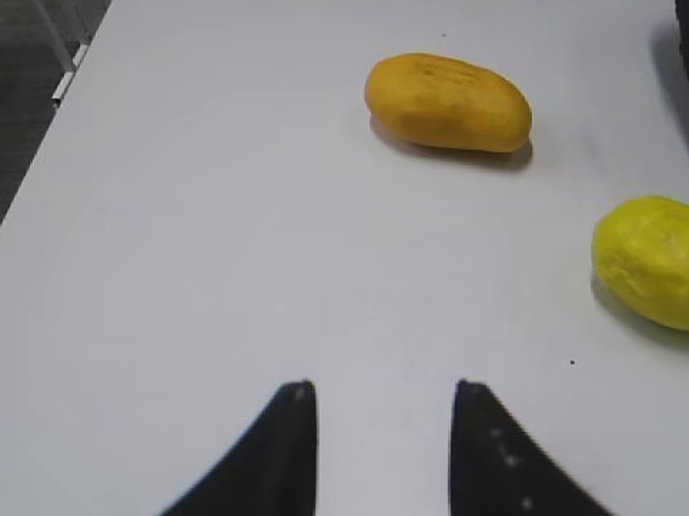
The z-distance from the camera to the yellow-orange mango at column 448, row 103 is 41.9cm.
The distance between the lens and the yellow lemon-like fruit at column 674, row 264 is 32.4cm.
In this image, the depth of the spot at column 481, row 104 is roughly 41.5cm.
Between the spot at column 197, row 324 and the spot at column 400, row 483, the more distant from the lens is the spot at column 197, row 324.
